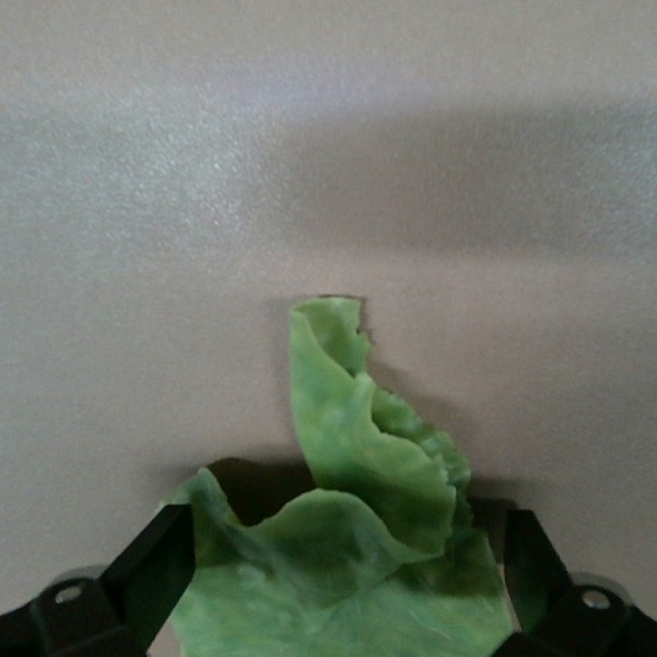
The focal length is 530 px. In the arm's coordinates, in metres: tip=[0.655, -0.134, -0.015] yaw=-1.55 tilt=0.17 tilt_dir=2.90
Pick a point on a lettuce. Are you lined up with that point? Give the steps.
Lettuce: at (352, 507)
Spot straight below the gripper: (350, 534)
Error right in the image ~ 0.006 m
Error up in the image ~ 0.032 m
Image right, in the arm's axes = (cos(yaw), sin(yaw)) = (cos(-1.55), sin(-1.55)) = (0.021, -1.000)
Image up, in the arm's axes = (-sin(yaw), cos(yaw)) = (1.000, 0.021)
Move = error right * image right + error up * image up = 0.006 * (0.021, -1.000) + 0.032 * (1.000, 0.021) = (0.032, -0.005) m
Goal = tip + move = (0.655, -0.134) + (0.032, -0.005) = (0.687, -0.139) m
Distance to move = sqrt(0.032**2 + (-0.005)**2) = 0.032 m
Lined up (within 0.02 m)? 0.032 >= 0.02, so no
